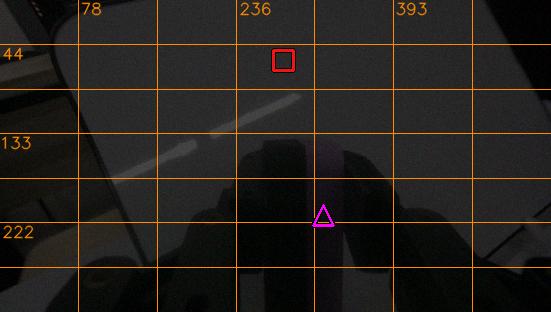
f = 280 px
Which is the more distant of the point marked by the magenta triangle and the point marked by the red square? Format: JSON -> {"estimate": "point marked by the red square"}
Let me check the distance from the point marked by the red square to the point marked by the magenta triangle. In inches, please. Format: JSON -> {"estimate_in": 6.2}
